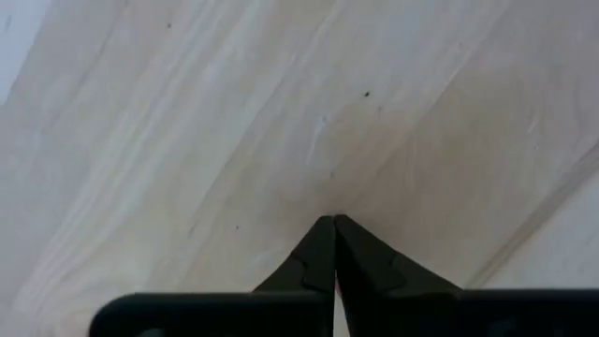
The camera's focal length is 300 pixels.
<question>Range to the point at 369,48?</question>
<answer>about 0.093 metres</answer>
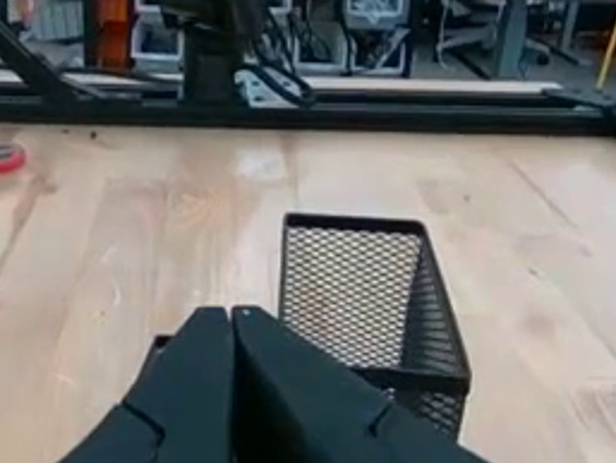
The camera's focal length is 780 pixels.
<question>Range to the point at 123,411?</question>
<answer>about 0.072 metres</answer>
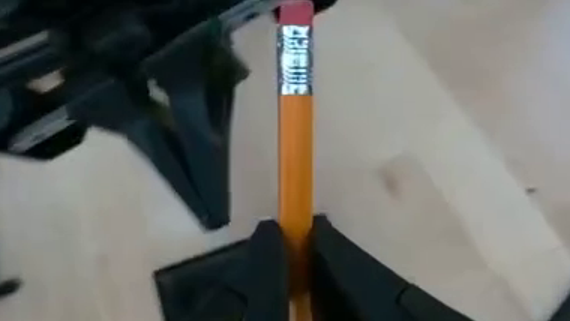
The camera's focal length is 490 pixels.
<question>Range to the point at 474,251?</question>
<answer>about 0.302 metres</answer>
